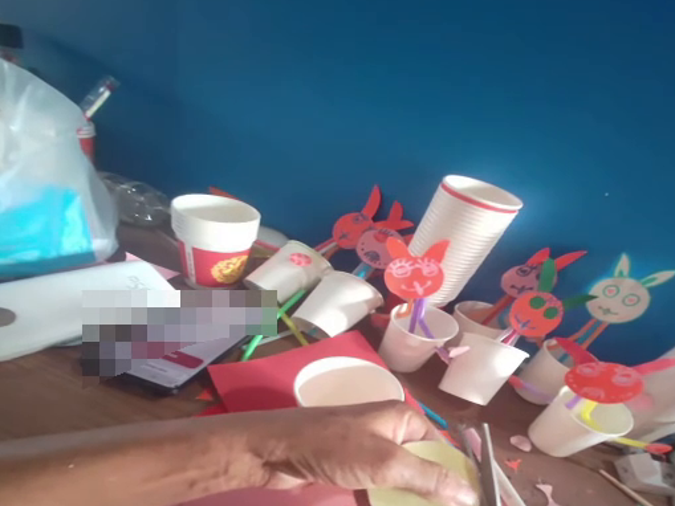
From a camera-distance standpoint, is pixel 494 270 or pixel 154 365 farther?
pixel 494 270

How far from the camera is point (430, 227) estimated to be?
382 mm

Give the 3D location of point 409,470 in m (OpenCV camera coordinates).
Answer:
(0.028, 0.117, 0.146)

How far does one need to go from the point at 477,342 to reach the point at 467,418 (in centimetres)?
9.9

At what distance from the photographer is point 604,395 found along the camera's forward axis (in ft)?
0.894

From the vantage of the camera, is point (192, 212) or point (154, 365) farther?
point (192, 212)

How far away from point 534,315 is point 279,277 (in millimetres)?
255

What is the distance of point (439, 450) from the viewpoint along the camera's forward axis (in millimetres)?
175

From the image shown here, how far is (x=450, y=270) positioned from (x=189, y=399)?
26.4cm

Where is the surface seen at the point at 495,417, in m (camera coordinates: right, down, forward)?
(0.150, 0.205, 0.348)

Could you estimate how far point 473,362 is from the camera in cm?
34.6

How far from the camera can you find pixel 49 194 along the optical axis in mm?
401

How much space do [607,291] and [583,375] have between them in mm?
136

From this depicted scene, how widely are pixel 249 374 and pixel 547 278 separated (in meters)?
0.296

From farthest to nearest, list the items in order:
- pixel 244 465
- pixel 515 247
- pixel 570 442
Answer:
pixel 515 247 > pixel 570 442 > pixel 244 465

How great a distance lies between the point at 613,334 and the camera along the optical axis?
362 millimetres

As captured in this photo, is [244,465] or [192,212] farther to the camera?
[192,212]

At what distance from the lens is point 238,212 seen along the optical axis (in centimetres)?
43.7

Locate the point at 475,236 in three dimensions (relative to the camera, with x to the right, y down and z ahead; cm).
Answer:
(12.1, -2.0, 36.6)

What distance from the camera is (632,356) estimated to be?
363 mm

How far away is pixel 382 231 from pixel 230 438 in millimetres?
334

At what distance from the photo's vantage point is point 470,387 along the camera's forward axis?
0.339 metres

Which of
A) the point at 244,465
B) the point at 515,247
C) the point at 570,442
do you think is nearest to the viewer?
the point at 244,465
